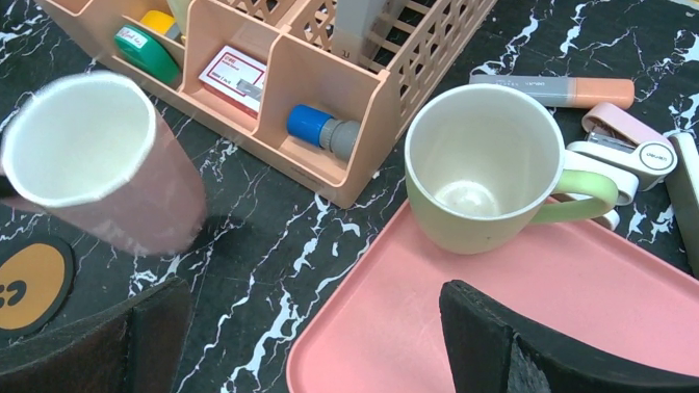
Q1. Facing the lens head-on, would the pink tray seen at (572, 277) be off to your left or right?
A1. Left

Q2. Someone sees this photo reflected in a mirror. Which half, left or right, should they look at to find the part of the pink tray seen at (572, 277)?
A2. Left

